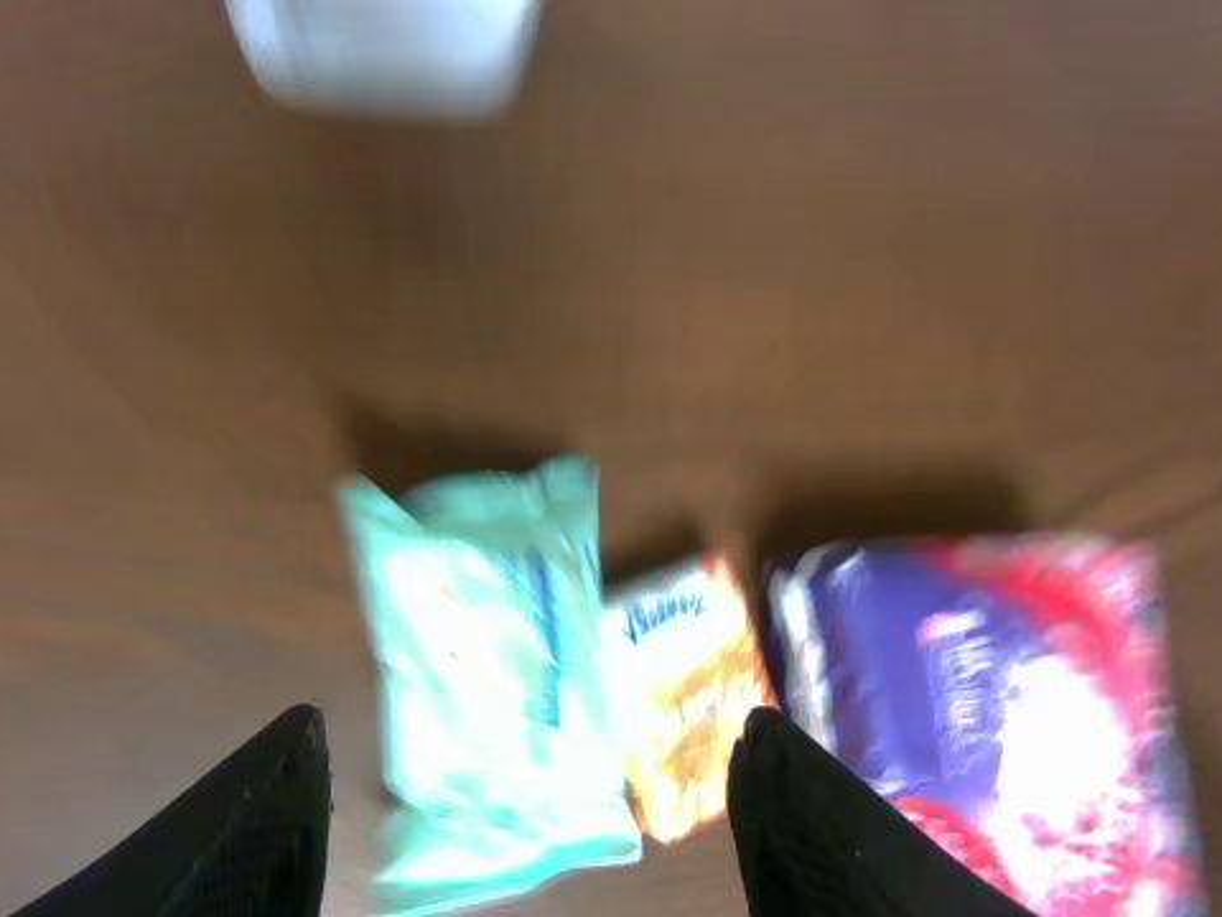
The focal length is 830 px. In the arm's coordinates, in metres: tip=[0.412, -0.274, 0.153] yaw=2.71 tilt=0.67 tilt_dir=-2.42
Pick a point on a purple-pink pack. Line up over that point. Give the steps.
Purple-pink pack: at (968, 645)
Spot straight below the gripper: (356, 643)
Error right in the picture ≈ 0.172 m
Error up in the picture ≈ 0.001 m
Picture right, in the arm's axes = (cos(yaw), sin(yaw)) = (cos(2.71), sin(2.71)) = (-0.908, 0.418)
Picture up, in the arm's axes = (-sin(yaw), cos(yaw)) = (-0.418, -0.908)
Move = error right × picture right + error up × picture up = 0.172 × (-0.908, 0.418) + 0.001 × (-0.418, -0.908) = (-0.157, 0.071) m
New position = tip + move = (0.412, -0.274) + (-0.157, 0.071) = (0.255, -0.203) m
Length of the move = √((-0.157)² + 0.071²) = 0.172 m
Lined up already (within 0.02 m)? 0.172 ≥ 0.02, so no
